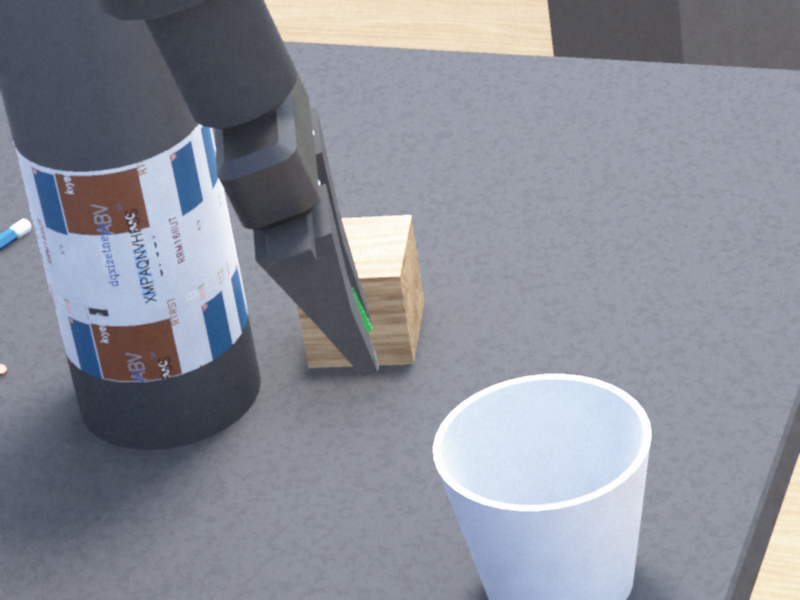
The cup at 546,465 is at a depth of 117.6 cm.
The spot at 161,90 sits 118.6 cm from the camera.
From where the picture was taken, the spot at 475,542 is about 112.5 cm away.
Checking the spot at 580,518 against the spot at 317,403, the farther from the camera turns out to be the spot at 317,403.
A straight line from the spot at 161,90 to the cup at 546,465 would be 23.2 cm long.
The distance from the camera to the spot at 625,495 is 110.4 cm.
The spot at 64,225 and the spot at 625,495 are 28.8 cm apart.
Measured from the camera, the spot at 64,225 is 121.7 cm away.
